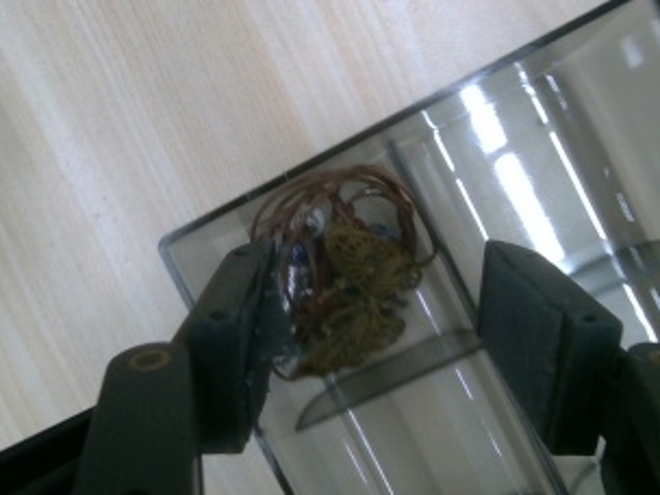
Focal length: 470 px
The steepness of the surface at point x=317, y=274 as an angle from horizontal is 12°.
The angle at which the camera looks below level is 82°.
